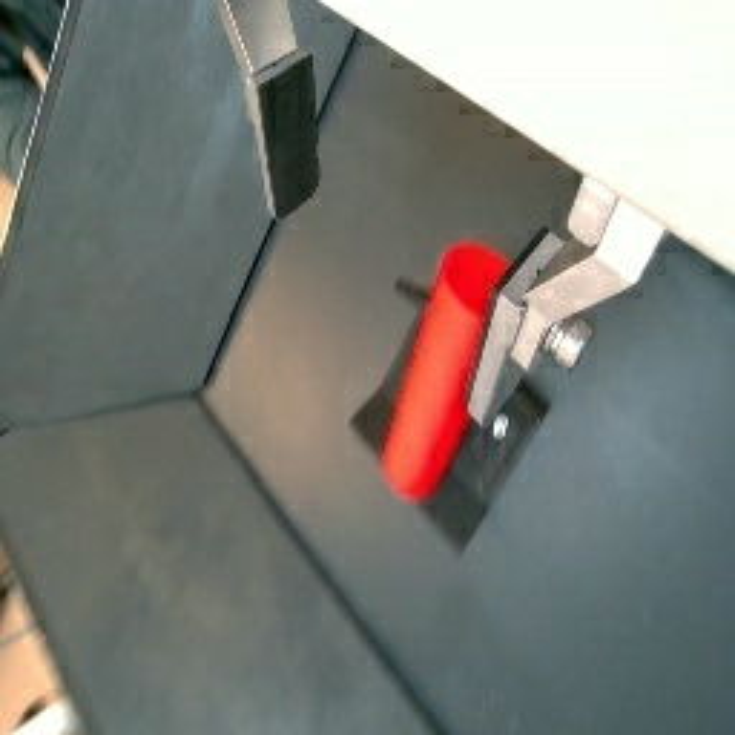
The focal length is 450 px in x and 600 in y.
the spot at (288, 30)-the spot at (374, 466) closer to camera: the spot at (288, 30)
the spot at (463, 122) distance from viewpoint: 0.372 m
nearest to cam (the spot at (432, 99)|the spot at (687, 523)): the spot at (687, 523)
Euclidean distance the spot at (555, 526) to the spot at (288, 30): 0.317 m
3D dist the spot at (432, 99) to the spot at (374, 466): 0.248 m
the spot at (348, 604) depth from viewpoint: 0.426 m
